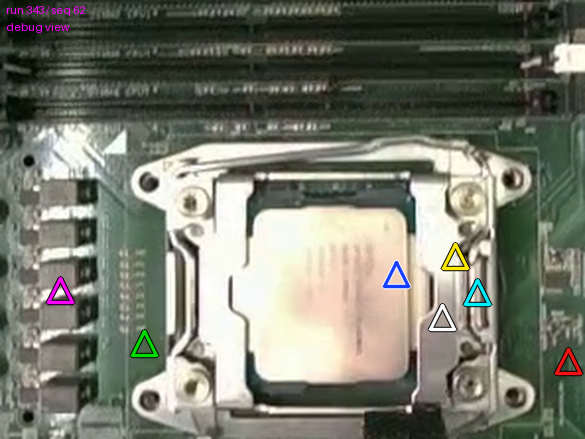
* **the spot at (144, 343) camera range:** 209 mm
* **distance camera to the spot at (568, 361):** 200 mm
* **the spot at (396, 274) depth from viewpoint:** 195 mm
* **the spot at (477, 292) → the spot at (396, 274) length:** 21 mm
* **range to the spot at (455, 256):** 194 mm
